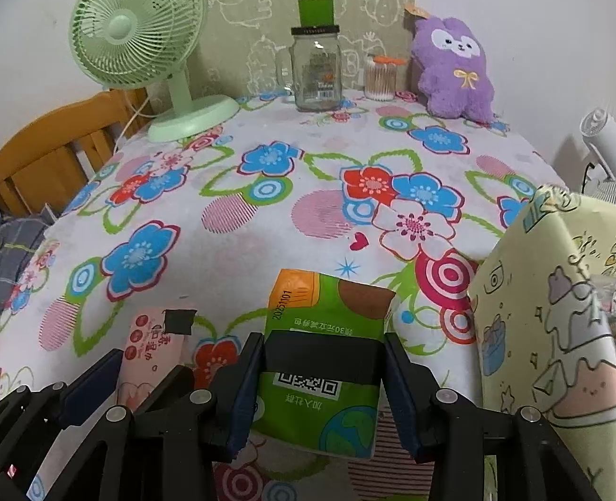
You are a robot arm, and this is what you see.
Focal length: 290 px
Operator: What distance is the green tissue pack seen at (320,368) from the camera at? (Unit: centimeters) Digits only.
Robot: 9.7
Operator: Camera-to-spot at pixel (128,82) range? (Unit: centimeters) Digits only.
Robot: 31.2
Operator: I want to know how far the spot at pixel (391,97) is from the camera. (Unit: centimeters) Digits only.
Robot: 45.4
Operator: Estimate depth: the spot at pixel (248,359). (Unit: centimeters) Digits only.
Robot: 9.6
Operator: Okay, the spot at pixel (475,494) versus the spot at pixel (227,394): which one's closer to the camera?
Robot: spot at pixel (475,494)
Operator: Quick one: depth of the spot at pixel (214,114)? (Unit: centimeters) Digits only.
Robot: 42.8
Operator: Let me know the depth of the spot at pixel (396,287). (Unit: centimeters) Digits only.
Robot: 18.8
